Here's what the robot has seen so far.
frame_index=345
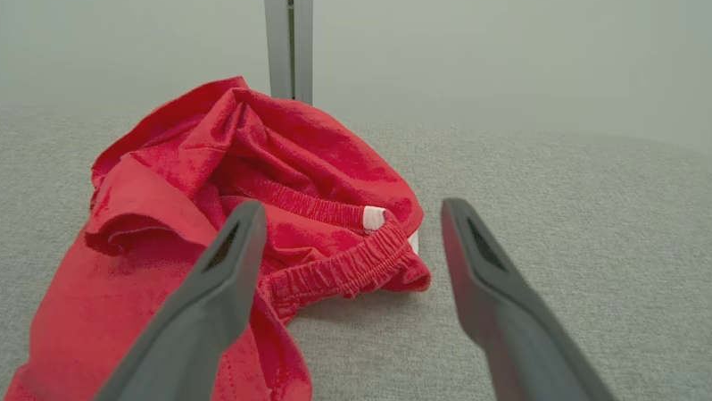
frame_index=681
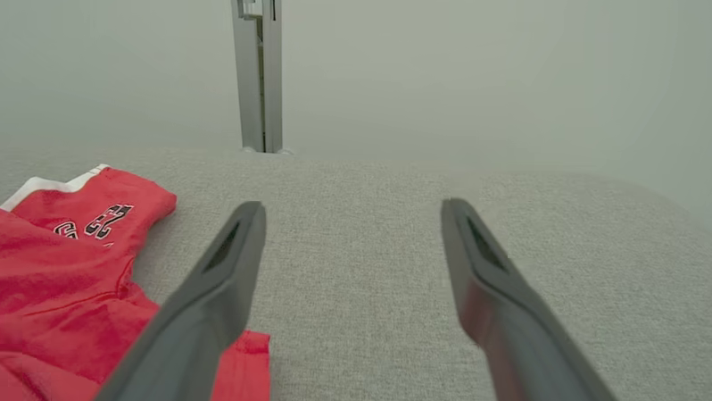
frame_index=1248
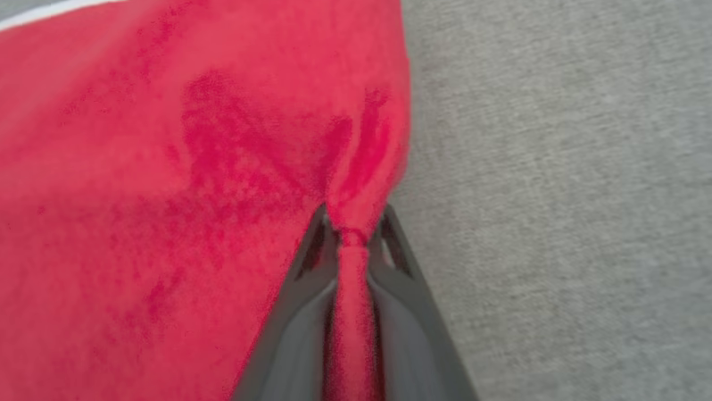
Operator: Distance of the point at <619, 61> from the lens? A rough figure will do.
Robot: approx. 12 centimeters
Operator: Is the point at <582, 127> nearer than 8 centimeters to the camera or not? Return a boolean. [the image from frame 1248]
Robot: false
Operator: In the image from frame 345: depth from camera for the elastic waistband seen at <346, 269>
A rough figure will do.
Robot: approx. 21 centimeters
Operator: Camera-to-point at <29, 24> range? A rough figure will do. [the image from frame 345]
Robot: approx. 74 centimeters
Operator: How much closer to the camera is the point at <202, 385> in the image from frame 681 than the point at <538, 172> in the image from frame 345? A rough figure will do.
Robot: 31 centimeters
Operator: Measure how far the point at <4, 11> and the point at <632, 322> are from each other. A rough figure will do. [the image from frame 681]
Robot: approx. 96 centimeters
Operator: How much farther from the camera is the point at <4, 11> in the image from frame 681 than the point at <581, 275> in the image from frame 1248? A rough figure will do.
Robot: 58 centimeters
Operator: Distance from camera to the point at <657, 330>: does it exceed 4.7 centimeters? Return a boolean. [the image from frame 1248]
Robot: true
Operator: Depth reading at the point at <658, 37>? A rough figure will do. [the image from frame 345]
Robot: approx. 68 centimeters
